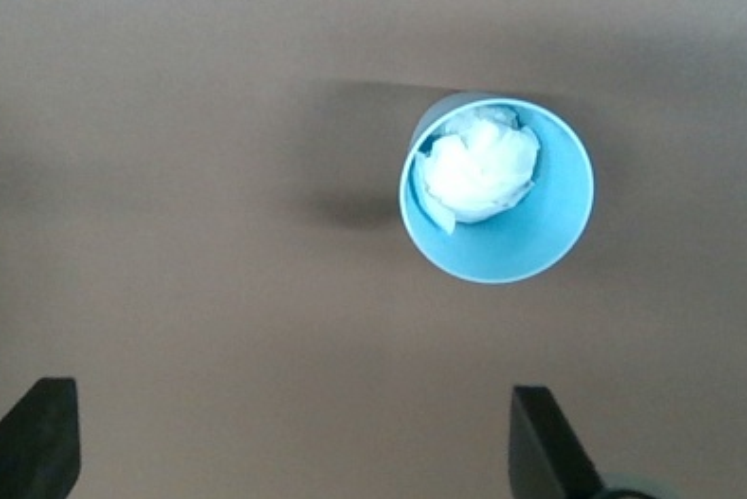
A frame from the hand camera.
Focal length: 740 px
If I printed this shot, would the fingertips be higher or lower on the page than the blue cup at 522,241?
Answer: lower
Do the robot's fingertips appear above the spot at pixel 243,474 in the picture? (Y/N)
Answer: Y
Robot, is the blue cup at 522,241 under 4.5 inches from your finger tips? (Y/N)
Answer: N
